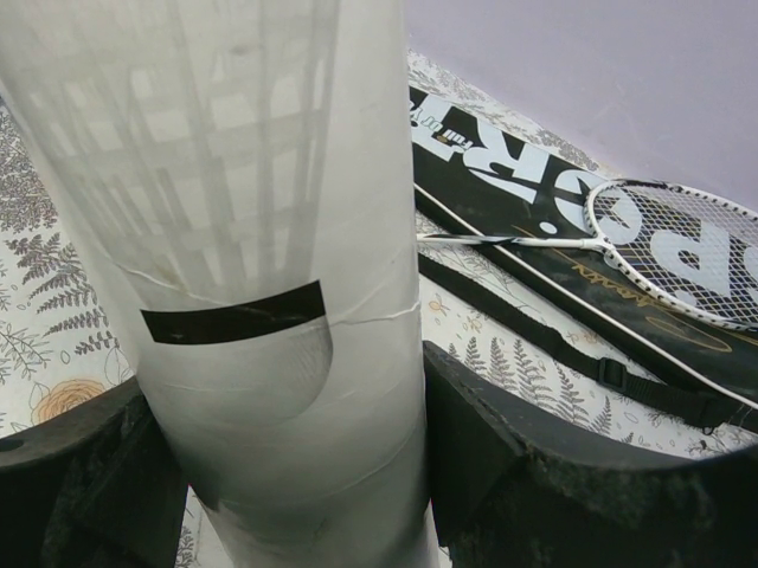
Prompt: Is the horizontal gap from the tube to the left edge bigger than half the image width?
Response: no

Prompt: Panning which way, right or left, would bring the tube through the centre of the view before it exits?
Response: left

